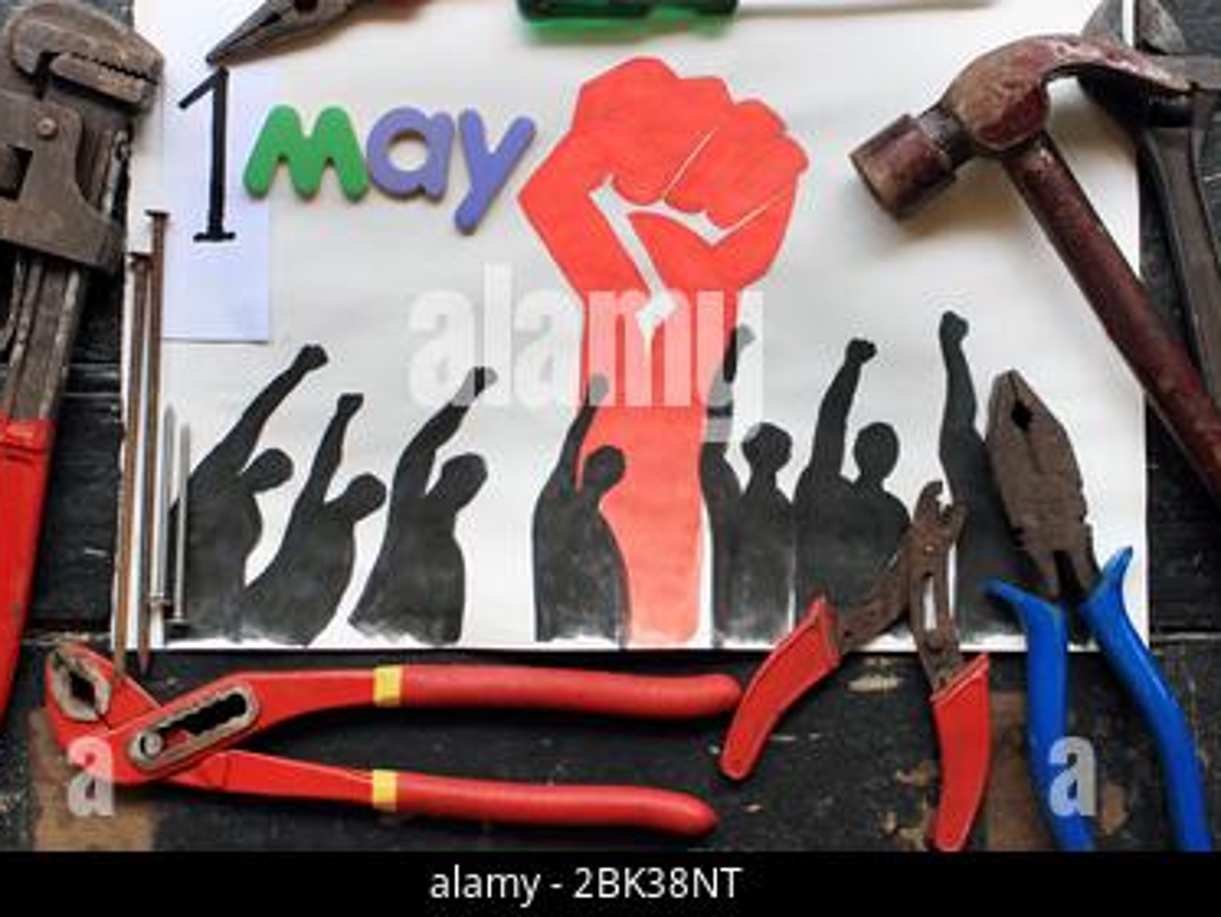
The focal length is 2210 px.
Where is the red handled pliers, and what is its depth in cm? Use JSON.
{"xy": [276, 699], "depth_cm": 85.9}
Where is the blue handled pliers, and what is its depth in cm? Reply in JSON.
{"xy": [1094, 604], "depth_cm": 85.9}
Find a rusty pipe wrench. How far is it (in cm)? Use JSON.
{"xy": [54, 230], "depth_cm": 87.3}
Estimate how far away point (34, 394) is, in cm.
87.5
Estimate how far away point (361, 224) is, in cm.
89.6
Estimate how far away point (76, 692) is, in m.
0.871
